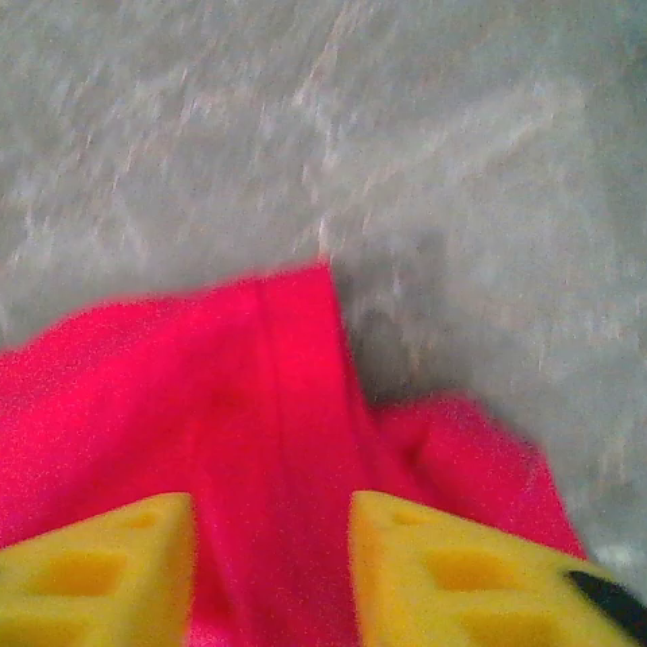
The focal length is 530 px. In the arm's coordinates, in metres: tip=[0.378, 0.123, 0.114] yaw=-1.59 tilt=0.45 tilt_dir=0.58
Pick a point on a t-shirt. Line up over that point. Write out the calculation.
T-shirt: pixel (266, 406)
Where the gripper would land: (337, 410)
Offset right in the picture: about -0.023 m
Offset up in the picture: about 0.001 m
Picture right, in the arm's axes = (cos(yaw), sin(yaw)) = (cos(-1.59), sin(-1.59)) = (-0.019, -1.000)
Picture up, in the arm's axes = (-sin(yaw), cos(yaw)) = (1.000, -0.019)
Move = offset right * picture right + offset up * picture up = -0.023 * (-0.019, -1.000) + 0.001 * (1.000, -0.019) = (0.001, 0.023) m
New position = tip + move = (0.378, 0.123) + (0.001, 0.023) = (0.379, 0.146) m
Distance to move = sqrt(0.001^2 + 0.023^2) = 0.023 m
Lined up already (within 0.02 m)? 0.023 >= 0.02, so no
